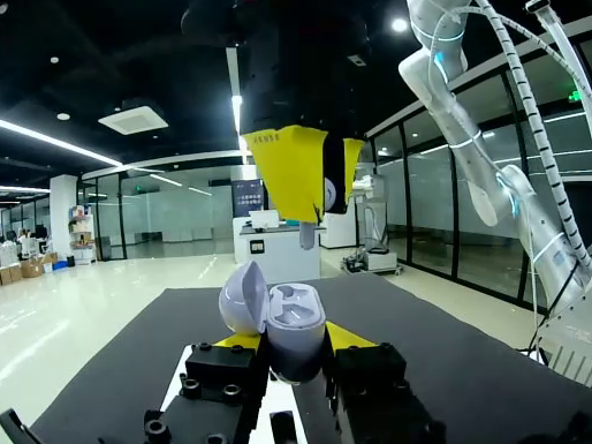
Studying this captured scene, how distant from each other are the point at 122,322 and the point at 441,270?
11.556ft

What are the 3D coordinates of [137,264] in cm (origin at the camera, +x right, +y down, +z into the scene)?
(-314.7, 80.3, 402.4)

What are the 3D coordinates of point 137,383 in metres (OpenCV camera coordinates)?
(-0.223, 0.218, 0.226)

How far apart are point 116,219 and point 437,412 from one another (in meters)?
6.00

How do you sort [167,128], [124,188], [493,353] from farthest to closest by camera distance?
[124,188], [167,128], [493,353]

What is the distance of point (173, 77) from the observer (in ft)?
7.78

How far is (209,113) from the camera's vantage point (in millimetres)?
3464

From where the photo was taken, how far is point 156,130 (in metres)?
3.62

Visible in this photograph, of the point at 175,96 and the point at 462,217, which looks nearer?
the point at 462,217

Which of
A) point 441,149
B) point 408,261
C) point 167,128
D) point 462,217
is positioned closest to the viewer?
point 462,217

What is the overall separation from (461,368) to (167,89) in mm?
3631

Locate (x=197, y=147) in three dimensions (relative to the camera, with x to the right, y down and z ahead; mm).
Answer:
(-2027, -1554, 4554)

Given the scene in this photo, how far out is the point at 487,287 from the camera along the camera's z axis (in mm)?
1824

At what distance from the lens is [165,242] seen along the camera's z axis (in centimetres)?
458.6

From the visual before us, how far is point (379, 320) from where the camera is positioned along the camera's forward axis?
42.4 cm

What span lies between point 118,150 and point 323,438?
5604 millimetres

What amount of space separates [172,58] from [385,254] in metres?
3.49

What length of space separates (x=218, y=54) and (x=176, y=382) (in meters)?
2.92

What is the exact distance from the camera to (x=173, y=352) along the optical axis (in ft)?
1.07

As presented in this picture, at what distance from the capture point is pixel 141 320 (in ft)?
1.45

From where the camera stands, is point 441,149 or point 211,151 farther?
point 211,151

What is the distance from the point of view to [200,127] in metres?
3.89

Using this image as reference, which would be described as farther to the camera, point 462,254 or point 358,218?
point 358,218
